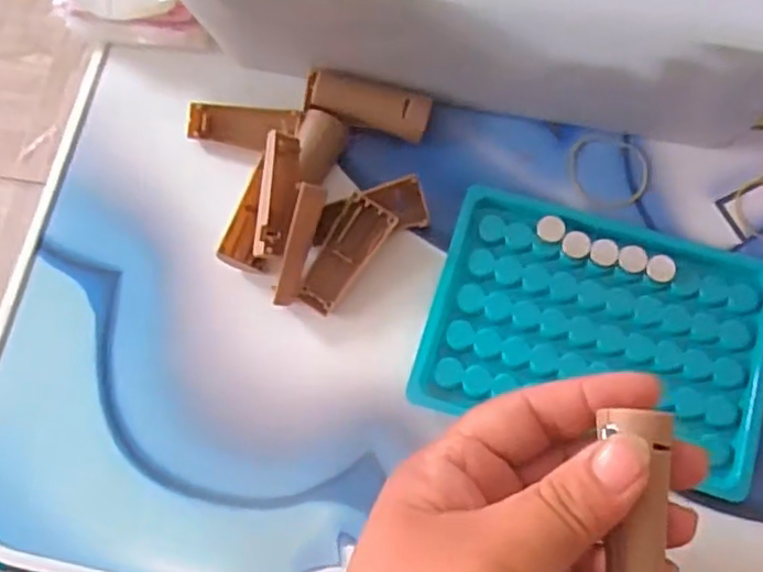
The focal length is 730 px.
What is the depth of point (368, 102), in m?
0.300
